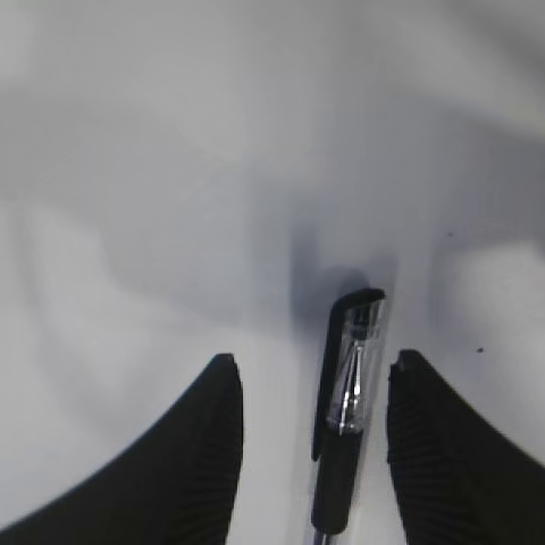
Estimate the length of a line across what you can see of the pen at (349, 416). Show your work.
Real span ≈ 1.4 cm
Edges: (316, 411), (368, 419)
Span in pixels = √((368 − 316)² + (419 − 411)²) = 53 px
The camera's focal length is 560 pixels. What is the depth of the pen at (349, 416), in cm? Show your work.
Distance from the camera = focal length × real span / span in pixels = 560 × 1.4 / 53 = 14.8 cm
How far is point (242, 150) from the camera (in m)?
0.138
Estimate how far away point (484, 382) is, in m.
0.143
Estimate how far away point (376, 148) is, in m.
0.132
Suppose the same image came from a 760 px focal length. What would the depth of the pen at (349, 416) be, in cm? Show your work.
Distance from the camera = focal length × real span / span in pixels = 760 × 1.4 / 53 = 20.1 cm
